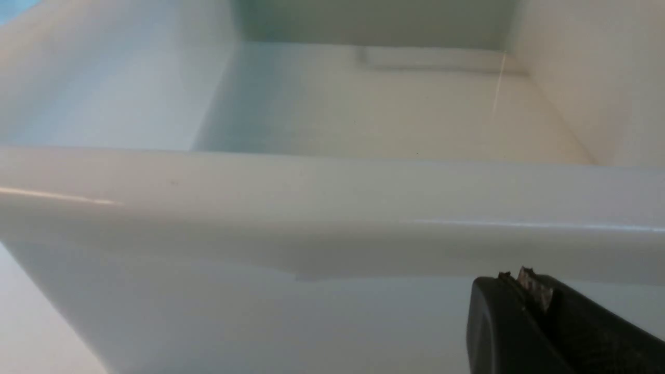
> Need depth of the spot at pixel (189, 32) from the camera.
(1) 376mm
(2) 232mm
(1)
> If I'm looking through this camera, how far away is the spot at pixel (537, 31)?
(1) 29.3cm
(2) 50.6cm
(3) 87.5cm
(2)
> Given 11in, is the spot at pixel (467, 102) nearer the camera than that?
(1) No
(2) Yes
(1)
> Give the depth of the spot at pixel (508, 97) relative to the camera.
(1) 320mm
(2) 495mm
(2)
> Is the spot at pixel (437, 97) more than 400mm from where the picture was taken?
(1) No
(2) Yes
(2)
